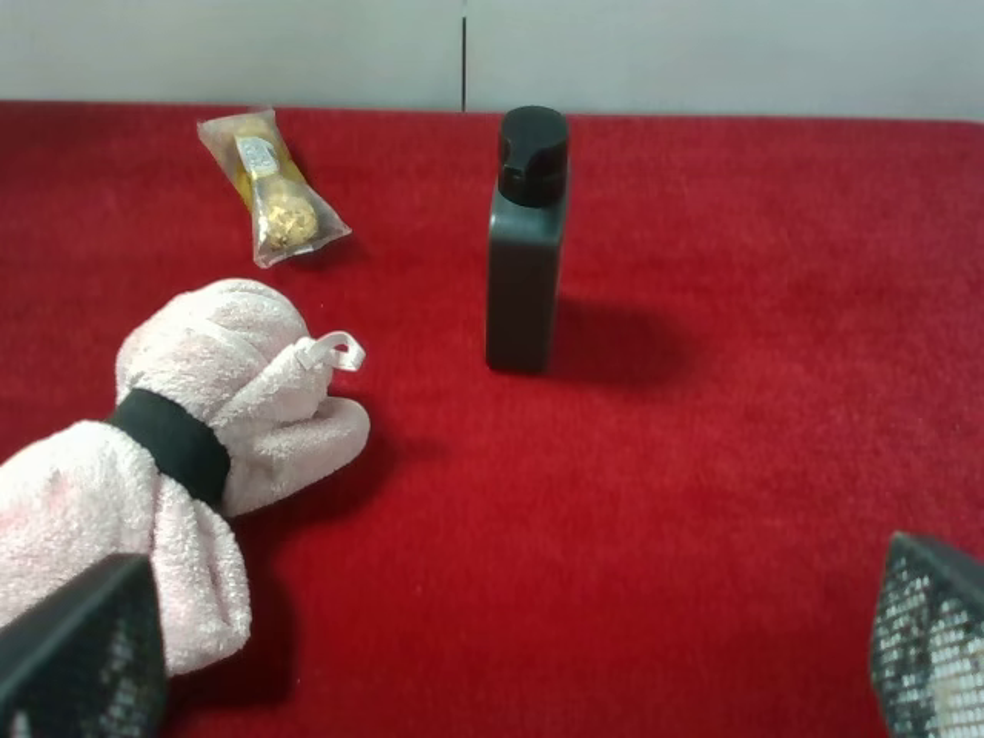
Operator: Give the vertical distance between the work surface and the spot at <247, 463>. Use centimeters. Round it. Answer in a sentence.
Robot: It's 4 cm up.
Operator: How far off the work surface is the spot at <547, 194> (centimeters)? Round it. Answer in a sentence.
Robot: Its height is 11 cm.
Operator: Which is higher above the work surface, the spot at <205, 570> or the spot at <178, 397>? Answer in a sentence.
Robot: The spot at <178, 397> is higher.
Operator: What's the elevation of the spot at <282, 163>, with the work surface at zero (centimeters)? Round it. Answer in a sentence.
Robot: Its height is 4 cm.
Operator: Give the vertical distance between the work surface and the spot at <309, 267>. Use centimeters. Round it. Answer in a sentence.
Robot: It's 0 cm up.
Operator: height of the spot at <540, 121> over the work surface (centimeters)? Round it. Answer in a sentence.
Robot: It's 14 cm up.
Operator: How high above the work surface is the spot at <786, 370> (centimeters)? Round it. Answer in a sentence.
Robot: It's 0 cm up.
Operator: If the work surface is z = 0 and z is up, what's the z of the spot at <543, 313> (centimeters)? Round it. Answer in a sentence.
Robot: Its height is 5 cm.
